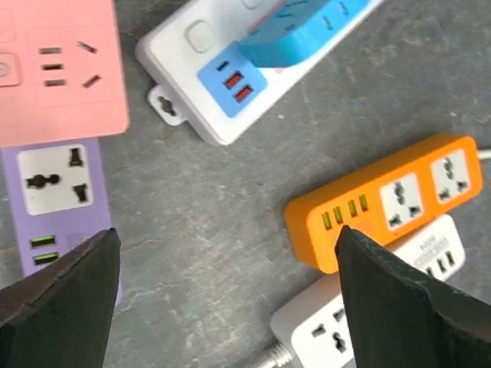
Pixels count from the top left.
If you slide a card upward over the picture from the bottom, which of the orange power strip near (402, 190) or the plug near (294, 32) disappears later?
the plug
Suppose the purple power strip near (56, 182) gets nudged to the right in the picture; would it end up more centred?
yes
True or false: from the camera, it is false that the plug is left of the orange power strip near (402, 190)?
false
If the purple power strip near (56, 182) rolls and bumps the orange power strip near (402, 190), does the orange power strip near (402, 190) get pushed right or left as the camera sees it?
right
Discarding the one that sits lower in the picture, which of the plug or the orange power strip near (402, 190) is kept?
the plug
